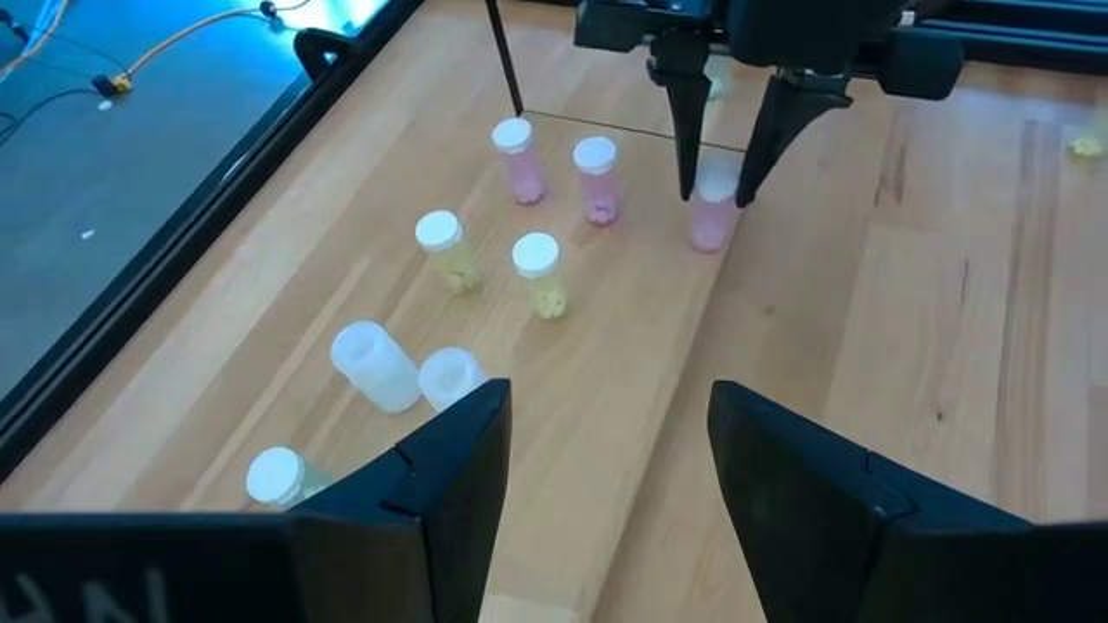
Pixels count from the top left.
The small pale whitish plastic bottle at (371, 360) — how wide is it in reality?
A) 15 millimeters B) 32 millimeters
B
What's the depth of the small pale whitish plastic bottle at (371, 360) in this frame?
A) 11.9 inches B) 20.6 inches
A
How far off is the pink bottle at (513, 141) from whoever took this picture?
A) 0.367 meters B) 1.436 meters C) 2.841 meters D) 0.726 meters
A
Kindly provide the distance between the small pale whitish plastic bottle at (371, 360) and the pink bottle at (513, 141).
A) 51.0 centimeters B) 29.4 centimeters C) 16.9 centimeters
C
